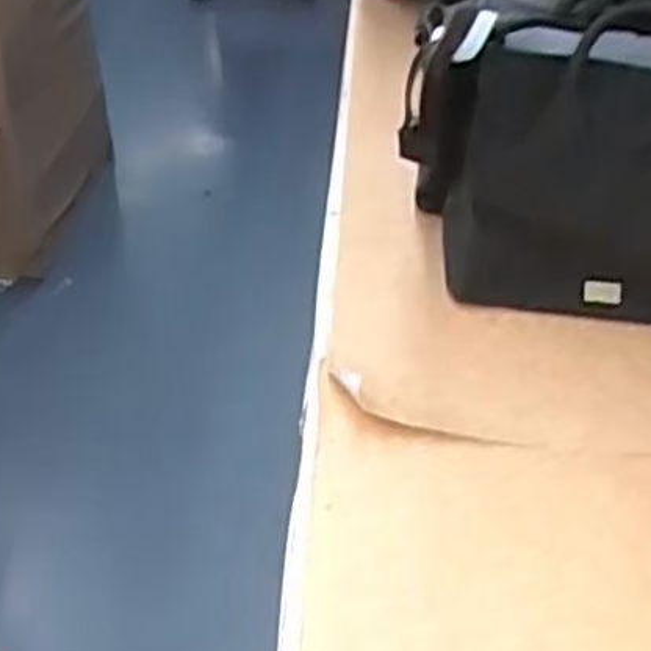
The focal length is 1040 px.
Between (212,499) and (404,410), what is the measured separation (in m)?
1.416

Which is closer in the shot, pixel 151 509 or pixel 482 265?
pixel 482 265

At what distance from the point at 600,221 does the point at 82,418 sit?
1468 mm

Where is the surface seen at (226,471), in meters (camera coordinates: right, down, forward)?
(-0.195, 0.287, 2.058)

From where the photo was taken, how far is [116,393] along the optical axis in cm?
203.8

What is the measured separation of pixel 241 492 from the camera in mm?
2075

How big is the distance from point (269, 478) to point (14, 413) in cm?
50.3

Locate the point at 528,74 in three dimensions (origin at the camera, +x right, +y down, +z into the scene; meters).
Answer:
(0.144, -0.179, 0.731)

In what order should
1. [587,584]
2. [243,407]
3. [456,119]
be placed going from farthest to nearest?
[243,407] > [456,119] > [587,584]

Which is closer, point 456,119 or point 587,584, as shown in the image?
point 587,584

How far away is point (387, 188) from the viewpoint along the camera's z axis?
2.911ft

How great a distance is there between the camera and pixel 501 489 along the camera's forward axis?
669 millimetres

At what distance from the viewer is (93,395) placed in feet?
6.680

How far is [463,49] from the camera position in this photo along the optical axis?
0.731m

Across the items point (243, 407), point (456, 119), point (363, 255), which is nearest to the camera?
point (456, 119)

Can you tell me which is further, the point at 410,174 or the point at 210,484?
the point at 210,484

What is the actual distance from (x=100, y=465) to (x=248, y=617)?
41.7cm

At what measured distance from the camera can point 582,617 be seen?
0.606m

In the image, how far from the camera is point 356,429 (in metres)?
0.698

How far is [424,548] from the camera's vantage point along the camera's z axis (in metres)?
0.636

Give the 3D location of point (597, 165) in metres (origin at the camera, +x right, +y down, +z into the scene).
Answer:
(0.197, -0.117, 0.745)

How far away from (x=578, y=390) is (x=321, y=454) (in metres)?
0.196

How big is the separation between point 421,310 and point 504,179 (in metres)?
0.119
